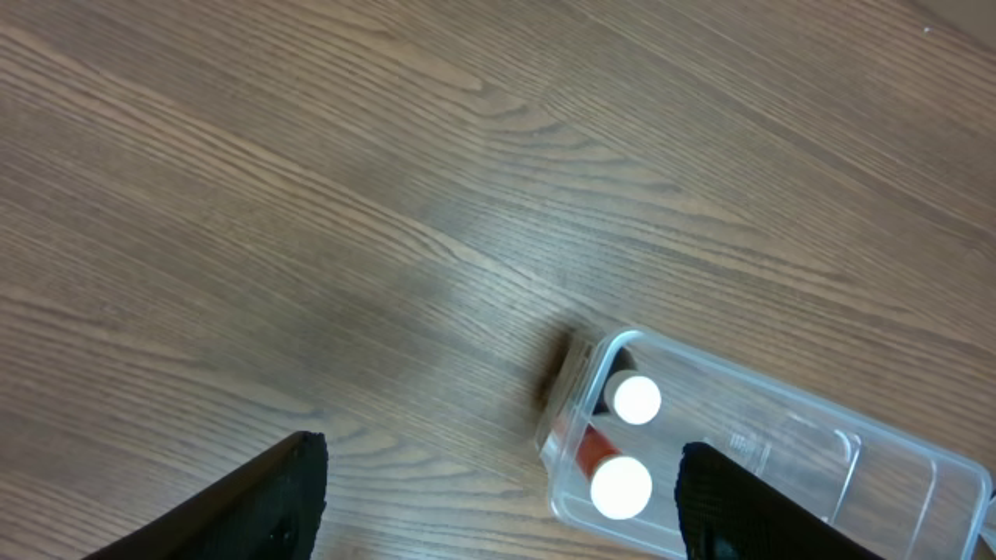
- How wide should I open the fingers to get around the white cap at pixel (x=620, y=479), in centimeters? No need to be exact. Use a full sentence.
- The span of the white cap at pixel (x=620, y=479) from edge to edge is 3 cm.
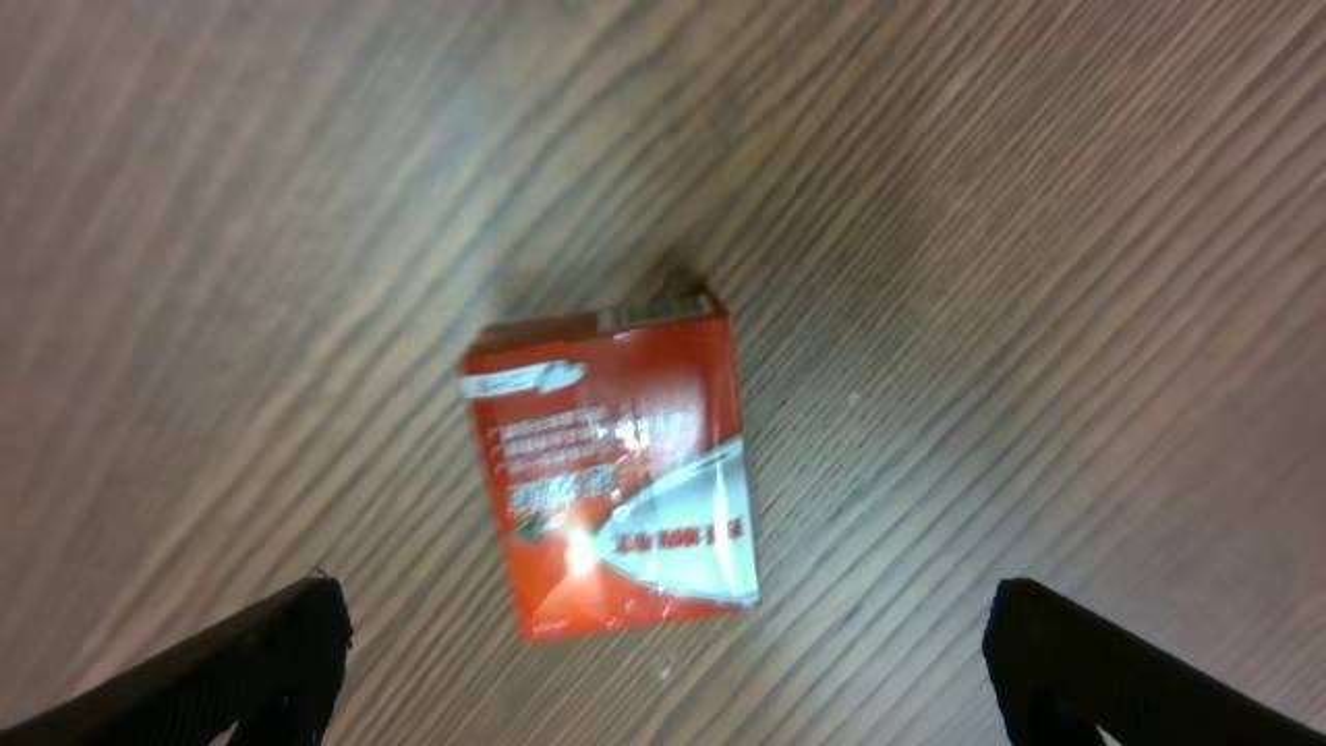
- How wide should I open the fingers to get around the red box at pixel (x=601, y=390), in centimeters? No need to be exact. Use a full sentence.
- The span of the red box at pixel (x=601, y=390) from edge to edge is 7 cm.
